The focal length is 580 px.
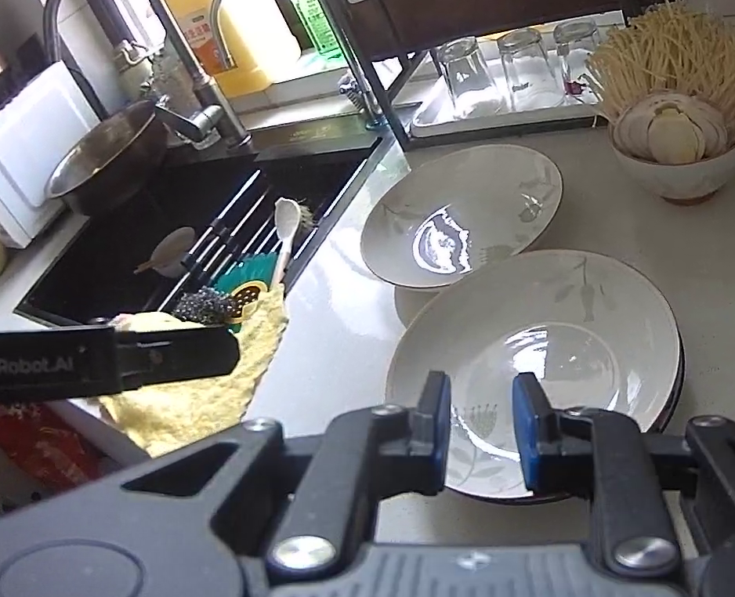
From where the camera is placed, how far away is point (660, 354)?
1.037 ft

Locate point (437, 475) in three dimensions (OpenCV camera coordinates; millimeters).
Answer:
(12, 32, 100)

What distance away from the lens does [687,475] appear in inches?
3.13

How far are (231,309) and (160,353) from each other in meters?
0.528

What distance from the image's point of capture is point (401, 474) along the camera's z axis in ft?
0.318

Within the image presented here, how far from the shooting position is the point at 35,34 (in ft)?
3.793

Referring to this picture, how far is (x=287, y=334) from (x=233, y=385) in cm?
6.8

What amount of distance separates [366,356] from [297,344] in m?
0.078

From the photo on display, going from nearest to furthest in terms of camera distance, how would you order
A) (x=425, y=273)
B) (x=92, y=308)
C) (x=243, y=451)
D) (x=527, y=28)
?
1. (x=243, y=451)
2. (x=425, y=273)
3. (x=527, y=28)
4. (x=92, y=308)

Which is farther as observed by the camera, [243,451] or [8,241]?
[8,241]

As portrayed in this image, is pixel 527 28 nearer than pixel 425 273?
No

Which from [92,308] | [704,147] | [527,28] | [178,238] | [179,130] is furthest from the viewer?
[178,238]

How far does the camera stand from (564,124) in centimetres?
54.6

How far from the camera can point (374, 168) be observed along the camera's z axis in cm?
66.7

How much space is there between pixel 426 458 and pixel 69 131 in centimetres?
126.1

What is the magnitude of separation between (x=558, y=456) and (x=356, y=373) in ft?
1.207

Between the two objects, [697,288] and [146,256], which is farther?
[146,256]

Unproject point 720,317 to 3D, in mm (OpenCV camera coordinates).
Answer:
(231, 17, 333)

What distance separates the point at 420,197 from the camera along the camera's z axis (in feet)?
1.801

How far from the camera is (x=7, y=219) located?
1.012 metres

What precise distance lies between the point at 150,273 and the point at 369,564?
1.159m

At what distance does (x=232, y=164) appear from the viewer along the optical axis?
0.920 m

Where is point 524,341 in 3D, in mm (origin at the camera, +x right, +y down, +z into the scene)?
(108, 31, 391)
